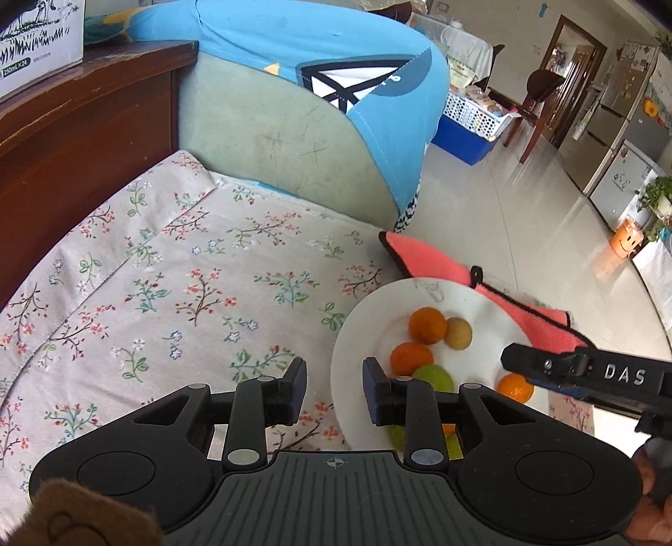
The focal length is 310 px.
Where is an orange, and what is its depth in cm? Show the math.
Location: (428, 326)
Edge pixels: (408, 326), (447, 326)
Size in pixels = 447 − 408 = 39 px
True size ≈ 3.2 cm
Depth = focal length × true size ÷ size in pixels = 310 × 3.2 ÷ 39 = 25.4 cm
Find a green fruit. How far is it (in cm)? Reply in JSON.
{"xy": [442, 376], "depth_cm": 19.3}
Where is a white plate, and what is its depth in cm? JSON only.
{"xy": [376, 325], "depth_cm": 25.2}
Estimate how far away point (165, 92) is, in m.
0.270
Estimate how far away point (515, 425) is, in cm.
6.6
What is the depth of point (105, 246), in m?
0.232
